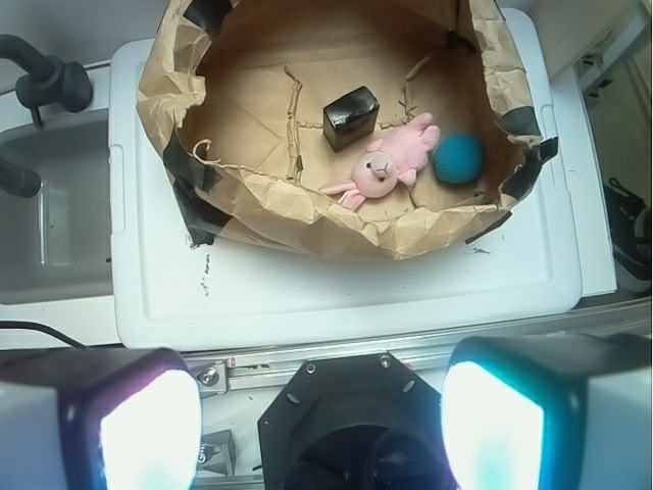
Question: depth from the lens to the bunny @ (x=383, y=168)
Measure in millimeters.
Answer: Somewhere near 264 mm.

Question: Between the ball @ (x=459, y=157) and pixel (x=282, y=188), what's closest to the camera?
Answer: Pixel (x=282, y=188) is the nearer one.

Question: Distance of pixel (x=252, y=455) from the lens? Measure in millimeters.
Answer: 271 mm.

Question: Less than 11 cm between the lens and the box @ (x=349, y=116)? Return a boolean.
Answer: false

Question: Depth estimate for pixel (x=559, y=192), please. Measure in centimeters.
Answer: The camera is 28 cm from pixel (x=559, y=192).

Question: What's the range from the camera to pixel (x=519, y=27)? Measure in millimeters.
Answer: Close to 292 mm.

